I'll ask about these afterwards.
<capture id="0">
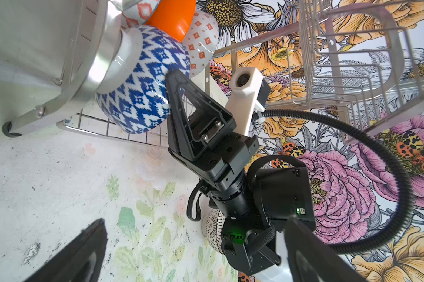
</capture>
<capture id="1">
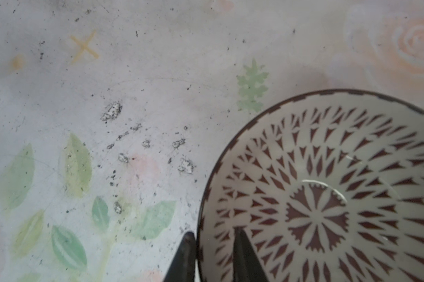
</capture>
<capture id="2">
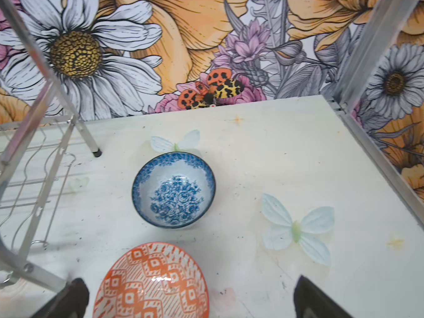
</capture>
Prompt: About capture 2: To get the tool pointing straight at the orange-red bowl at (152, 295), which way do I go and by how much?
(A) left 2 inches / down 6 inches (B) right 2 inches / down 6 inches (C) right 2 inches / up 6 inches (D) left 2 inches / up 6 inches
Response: (A)

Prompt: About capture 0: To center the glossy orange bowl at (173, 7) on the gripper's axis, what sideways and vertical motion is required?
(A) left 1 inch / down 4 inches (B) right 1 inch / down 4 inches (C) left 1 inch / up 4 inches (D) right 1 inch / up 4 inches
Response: (C)

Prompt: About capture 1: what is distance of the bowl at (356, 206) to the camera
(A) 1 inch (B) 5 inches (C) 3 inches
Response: (B)

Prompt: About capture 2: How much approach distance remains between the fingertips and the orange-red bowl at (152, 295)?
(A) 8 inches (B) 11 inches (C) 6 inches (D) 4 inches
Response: (D)

